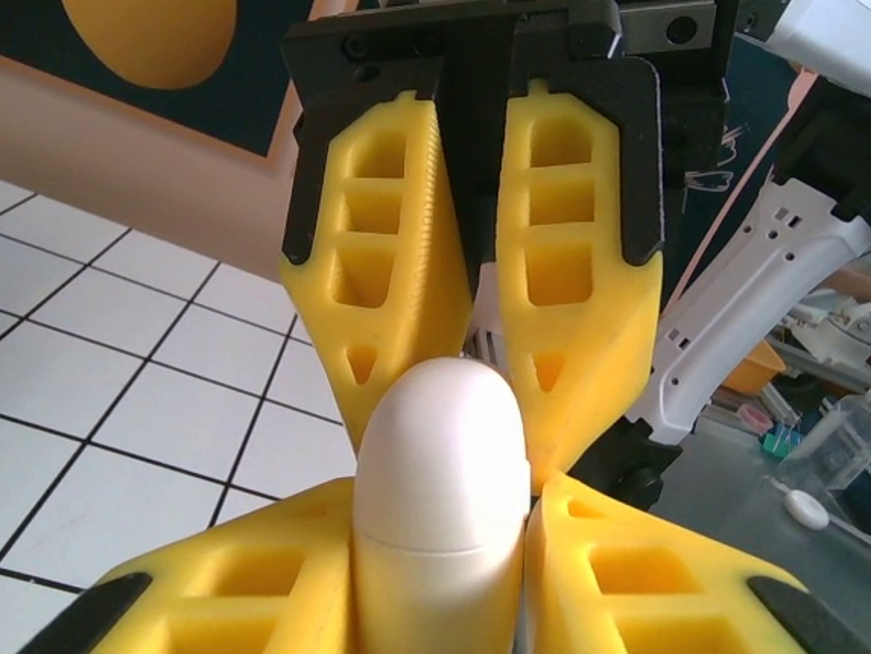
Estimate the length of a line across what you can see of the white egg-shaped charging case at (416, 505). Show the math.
True span ≈ 2.2 cm
Edges: (353, 505), (529, 505)
Span in the image = 529 − 353 = 176 px
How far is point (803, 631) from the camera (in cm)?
5.4
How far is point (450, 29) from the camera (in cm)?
12.1
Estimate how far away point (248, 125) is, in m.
0.669
